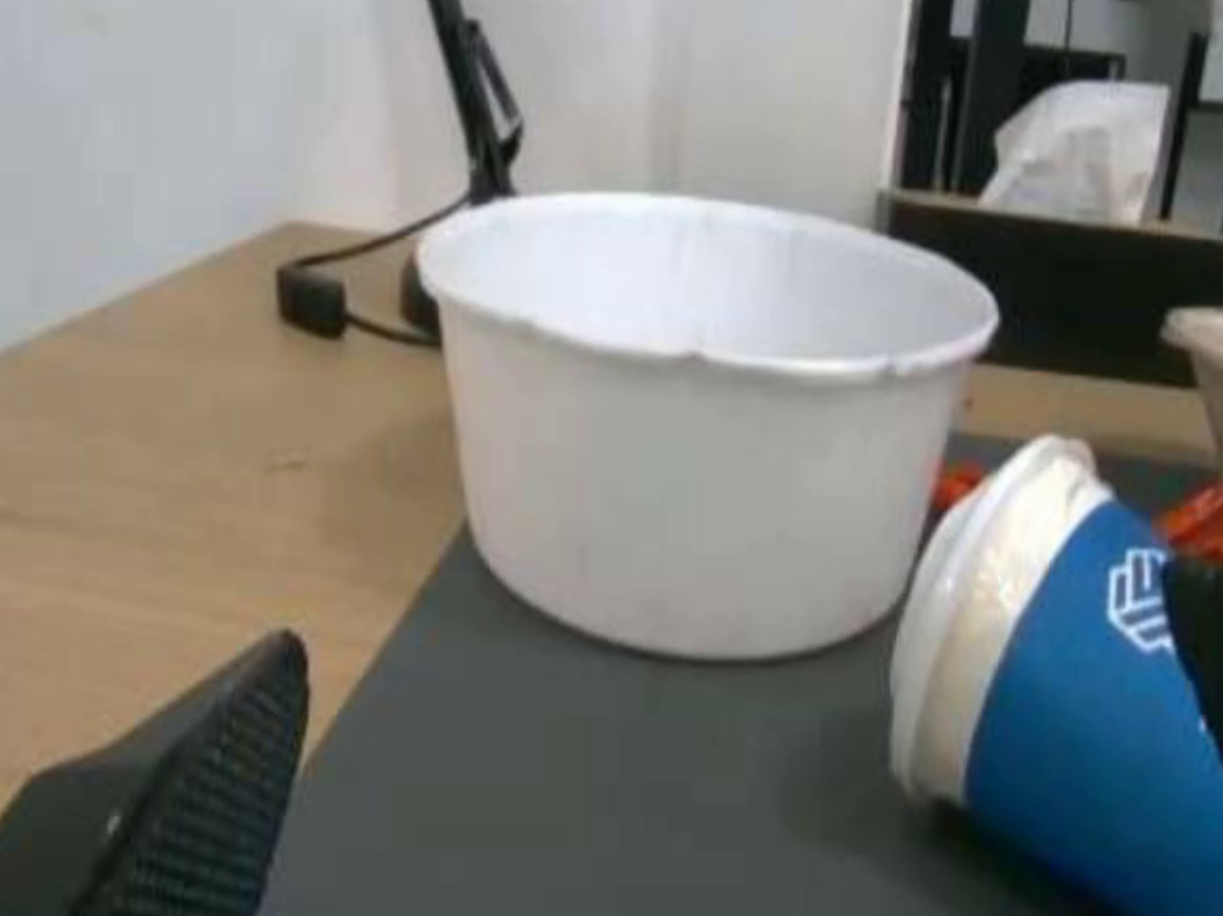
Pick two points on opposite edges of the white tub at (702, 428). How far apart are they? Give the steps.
True span ≈ 18.0 cm
Endpoints: (450, 391), (940, 464)
Span in pixels = sqrt((940 - 450)^2 + (464 - 391)^2) = 495 px
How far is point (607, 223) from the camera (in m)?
0.507
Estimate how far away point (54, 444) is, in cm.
49.2
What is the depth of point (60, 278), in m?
0.929
